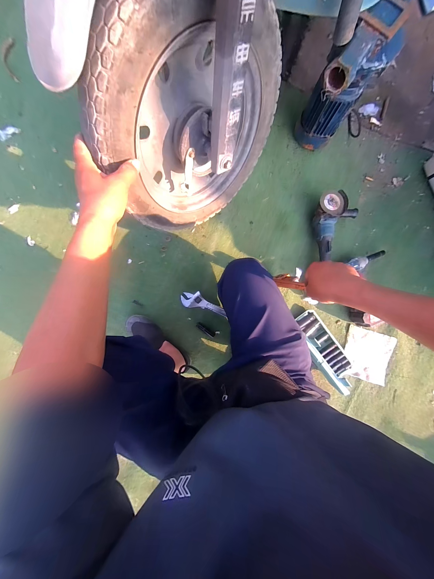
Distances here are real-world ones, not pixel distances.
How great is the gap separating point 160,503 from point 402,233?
110.1cm

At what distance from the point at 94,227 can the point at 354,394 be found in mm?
1048

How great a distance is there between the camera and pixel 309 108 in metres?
0.66

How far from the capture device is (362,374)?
802 millimetres

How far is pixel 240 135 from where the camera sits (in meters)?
0.51

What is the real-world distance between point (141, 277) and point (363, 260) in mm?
840

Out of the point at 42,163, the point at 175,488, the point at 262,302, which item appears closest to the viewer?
the point at 175,488

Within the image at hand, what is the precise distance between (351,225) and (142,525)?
0.99m

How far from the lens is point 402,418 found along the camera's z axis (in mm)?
821

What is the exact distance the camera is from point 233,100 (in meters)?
0.31

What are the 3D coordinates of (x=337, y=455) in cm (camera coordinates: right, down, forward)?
(12.8, 17.4, 21.1)

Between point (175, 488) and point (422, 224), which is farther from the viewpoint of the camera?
point (422, 224)

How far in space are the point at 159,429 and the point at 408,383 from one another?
3.275 ft

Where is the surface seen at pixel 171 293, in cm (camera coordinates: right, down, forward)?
(-17.0, 1.4, 75.6)

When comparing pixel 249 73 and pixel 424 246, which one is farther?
pixel 424 246

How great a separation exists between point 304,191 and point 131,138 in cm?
69.4

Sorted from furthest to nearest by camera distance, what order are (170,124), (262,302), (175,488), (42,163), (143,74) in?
(42,163) > (262,302) > (170,124) > (143,74) > (175,488)

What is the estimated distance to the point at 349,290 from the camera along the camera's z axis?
1.150ft

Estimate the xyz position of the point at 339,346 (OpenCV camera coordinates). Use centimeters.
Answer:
(47.7, 22.1, 78.1)

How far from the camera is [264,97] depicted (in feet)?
1.44

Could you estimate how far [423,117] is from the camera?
2.678 feet

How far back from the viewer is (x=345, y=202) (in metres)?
0.71
